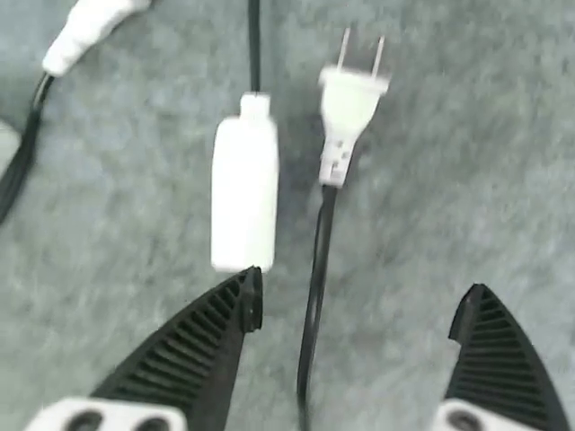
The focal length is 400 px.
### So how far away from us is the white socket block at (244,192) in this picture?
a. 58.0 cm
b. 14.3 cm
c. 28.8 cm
b

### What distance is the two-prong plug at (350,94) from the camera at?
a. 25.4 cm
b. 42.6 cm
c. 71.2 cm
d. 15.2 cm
d

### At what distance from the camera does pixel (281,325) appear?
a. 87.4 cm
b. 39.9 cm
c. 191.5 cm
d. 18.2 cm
d

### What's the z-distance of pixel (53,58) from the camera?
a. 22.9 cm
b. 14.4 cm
b

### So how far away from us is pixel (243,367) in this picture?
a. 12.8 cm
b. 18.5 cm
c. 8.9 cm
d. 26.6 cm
b

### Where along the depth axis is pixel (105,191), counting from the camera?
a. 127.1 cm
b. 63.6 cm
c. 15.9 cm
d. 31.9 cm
c

